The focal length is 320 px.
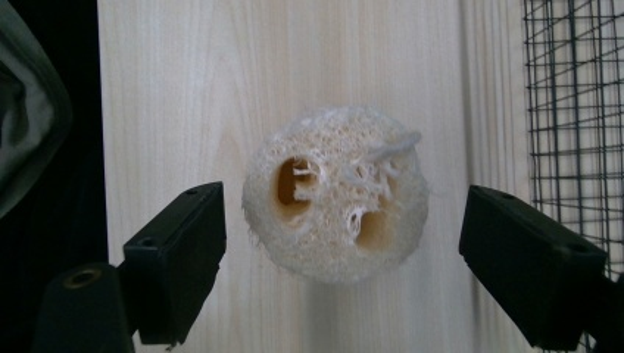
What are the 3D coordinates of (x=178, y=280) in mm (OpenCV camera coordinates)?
(-29, 23, 69)

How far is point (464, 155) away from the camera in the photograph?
186mm

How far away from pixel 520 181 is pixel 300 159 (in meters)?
0.152

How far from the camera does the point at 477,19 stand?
0.611 feet

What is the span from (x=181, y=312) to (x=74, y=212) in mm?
246

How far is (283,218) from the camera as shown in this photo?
0.347 ft

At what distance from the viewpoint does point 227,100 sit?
0.590 feet

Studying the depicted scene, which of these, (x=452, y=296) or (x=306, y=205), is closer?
(x=306, y=205)

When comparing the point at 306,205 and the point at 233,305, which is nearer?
the point at 306,205

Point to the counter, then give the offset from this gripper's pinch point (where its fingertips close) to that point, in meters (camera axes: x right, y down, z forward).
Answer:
(184, 88), offset (-0.080, -0.055, 0.066)

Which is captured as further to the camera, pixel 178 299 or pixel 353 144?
pixel 353 144

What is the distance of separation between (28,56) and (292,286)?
285mm

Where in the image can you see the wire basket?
(574, 111)

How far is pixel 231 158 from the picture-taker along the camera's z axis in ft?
0.590

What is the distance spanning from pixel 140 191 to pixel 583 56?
0.269 m

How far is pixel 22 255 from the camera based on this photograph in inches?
9.83

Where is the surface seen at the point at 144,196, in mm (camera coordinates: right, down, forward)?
(-93, 11, 177)

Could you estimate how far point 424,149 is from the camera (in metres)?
0.185

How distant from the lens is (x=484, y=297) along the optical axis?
0.186 metres
